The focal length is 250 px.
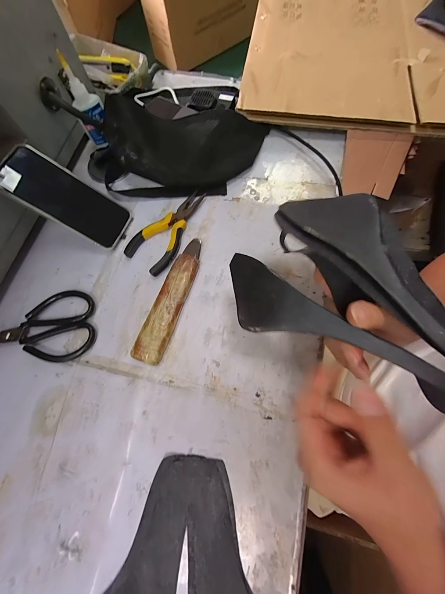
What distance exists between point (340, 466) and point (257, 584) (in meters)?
0.196

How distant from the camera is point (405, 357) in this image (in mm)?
190

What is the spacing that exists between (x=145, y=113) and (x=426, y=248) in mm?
1251

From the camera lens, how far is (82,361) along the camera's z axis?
0.339m

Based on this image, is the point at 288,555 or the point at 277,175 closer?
the point at 288,555

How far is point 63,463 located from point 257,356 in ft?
0.881

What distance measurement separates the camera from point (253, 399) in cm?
31.2

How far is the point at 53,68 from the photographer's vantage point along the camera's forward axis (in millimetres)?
369

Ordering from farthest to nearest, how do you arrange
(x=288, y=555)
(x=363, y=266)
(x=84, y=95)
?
(x=84, y=95) > (x=288, y=555) > (x=363, y=266)

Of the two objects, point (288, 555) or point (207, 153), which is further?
point (207, 153)

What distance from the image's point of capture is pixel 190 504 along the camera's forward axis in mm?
274

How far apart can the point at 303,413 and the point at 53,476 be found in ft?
1.006

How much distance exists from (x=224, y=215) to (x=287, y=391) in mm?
278

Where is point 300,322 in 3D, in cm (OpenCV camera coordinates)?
(7.1, 2.3, 22.5)

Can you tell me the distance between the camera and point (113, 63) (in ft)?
1.576

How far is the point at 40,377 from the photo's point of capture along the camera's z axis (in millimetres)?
336

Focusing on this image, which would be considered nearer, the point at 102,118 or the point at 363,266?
the point at 363,266

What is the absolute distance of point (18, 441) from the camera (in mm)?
311

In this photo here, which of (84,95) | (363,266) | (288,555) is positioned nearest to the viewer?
(363,266)

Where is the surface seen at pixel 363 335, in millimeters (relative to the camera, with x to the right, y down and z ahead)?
(115, 31, 202)

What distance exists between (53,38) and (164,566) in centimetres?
69.5

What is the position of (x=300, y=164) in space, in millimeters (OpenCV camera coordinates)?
(137, -231, 431)

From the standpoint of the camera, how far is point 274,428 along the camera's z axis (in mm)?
299
